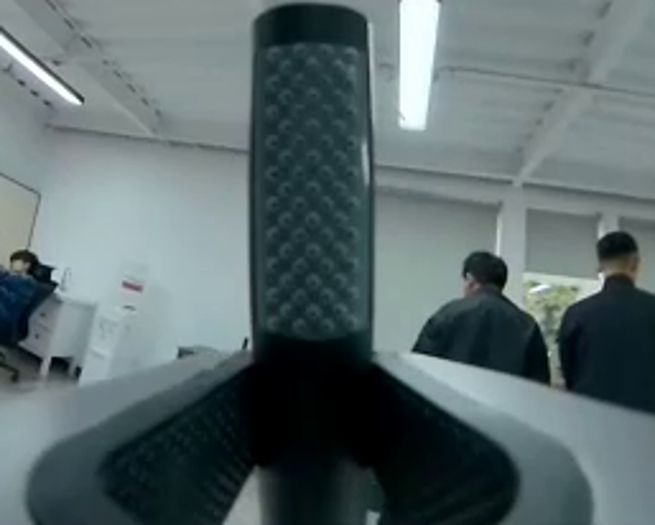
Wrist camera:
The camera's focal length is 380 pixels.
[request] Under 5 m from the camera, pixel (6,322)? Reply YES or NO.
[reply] YES
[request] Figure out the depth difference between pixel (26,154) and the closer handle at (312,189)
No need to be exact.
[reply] 3.7 m
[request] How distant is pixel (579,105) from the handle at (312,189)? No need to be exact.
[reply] 2.6 m
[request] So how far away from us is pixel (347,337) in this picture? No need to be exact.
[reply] 0.1 m
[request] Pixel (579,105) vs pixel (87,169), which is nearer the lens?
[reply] pixel (579,105)
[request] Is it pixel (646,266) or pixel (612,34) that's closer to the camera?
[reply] pixel (612,34)
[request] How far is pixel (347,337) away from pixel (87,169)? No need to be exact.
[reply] 4.8 m
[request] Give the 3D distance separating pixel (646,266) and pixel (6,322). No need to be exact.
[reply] 5.4 m
